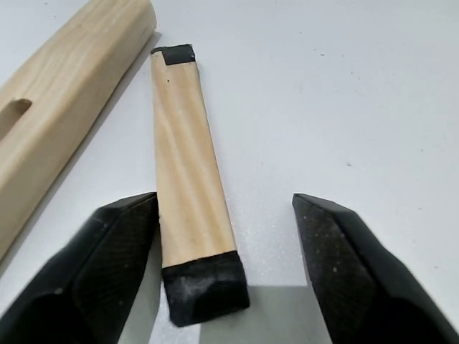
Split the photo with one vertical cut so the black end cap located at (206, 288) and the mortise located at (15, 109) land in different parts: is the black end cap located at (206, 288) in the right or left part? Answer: right
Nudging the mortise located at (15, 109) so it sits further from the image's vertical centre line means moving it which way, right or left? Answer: left
